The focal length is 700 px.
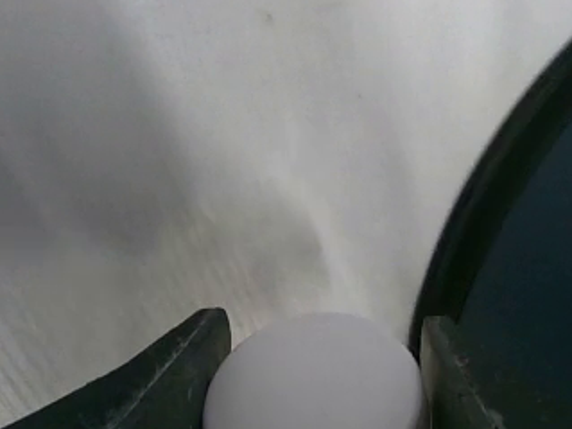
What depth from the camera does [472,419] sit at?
9.1 centimetres

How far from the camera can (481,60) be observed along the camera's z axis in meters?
0.176

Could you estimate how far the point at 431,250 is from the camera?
7.73 inches

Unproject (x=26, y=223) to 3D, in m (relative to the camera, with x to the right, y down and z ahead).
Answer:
(-0.048, 0.002, 0.135)

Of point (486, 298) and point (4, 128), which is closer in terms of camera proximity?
point (4, 128)

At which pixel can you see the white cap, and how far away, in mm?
(318, 408), 121 mm

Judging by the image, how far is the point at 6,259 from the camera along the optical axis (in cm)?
13.7

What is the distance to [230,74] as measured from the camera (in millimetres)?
143

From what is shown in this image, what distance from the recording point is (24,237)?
0.447 ft

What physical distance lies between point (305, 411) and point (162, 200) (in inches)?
2.14

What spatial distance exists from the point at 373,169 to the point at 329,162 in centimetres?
1.4

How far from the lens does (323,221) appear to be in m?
0.173

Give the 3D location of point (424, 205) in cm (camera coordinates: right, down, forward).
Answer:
(3.8, -0.2, 18.8)

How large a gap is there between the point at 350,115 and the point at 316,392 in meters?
0.068

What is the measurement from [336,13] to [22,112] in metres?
0.065

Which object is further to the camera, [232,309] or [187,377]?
[232,309]

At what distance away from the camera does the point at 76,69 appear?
12.8 centimetres

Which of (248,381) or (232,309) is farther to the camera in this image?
(232,309)
